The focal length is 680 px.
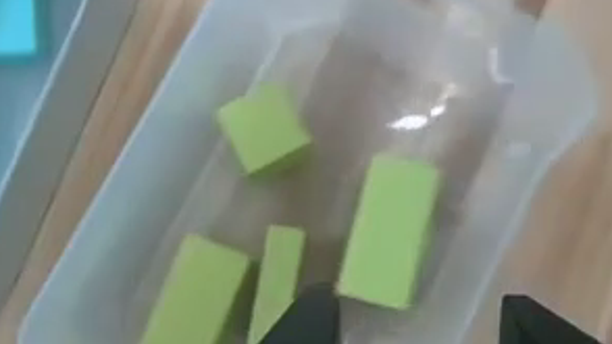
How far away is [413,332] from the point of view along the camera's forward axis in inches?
12.05

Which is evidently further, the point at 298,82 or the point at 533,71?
the point at 298,82

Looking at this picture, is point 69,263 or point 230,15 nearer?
point 69,263

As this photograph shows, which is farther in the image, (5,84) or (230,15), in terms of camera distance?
(5,84)

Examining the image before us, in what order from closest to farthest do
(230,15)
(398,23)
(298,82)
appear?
(230,15)
(398,23)
(298,82)

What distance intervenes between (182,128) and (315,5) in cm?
8.7

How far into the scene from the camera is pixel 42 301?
235 mm

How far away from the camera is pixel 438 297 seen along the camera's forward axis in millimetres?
308

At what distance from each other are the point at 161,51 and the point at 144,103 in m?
0.026

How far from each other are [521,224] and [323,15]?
13.7 centimetres

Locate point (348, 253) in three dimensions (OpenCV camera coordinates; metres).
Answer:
(0.018, 0.034, 0.278)

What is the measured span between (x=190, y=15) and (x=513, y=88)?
0.510 ft

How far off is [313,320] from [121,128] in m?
0.254

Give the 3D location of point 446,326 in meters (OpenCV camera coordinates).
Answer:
(0.066, 0.072, 0.306)

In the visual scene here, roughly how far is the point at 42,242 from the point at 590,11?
282 millimetres

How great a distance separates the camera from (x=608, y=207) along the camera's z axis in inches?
12.25

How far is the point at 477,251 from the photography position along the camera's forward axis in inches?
12.22

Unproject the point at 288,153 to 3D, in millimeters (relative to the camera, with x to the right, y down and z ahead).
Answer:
(-6, -7, 285)

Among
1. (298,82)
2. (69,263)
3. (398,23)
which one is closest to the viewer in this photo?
(69,263)

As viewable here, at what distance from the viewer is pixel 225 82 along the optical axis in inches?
12.56

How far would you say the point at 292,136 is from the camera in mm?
286

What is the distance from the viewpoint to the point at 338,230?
31.4cm

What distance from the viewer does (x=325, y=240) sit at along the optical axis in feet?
1.028
